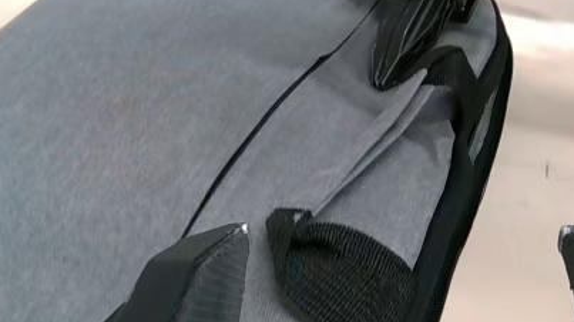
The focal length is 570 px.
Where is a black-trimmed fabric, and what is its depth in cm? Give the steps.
Location: (351, 287)
Endpoints: (306, 315), (366, 235)
Span in pixels = sqrt((366 - 306)**2 + (315 - 235)**2) = 100 px
Actual span ~ 3.8 cm
Distance = focal length * actual span / span in pixels = 570 * 3.8 / 100 = 21.7 cm
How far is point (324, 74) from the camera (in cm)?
29.2
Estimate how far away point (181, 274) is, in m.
0.074
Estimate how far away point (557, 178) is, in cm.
29.2
